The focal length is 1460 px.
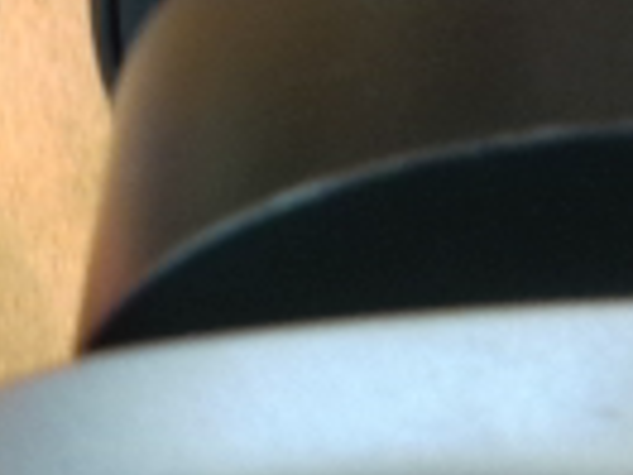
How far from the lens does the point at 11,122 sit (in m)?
0.536

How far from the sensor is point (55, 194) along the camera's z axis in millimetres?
557

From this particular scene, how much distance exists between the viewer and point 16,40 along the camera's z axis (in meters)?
0.512

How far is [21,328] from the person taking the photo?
23.96 inches

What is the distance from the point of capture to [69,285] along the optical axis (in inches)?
23.19

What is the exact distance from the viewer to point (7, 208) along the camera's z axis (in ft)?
1.854
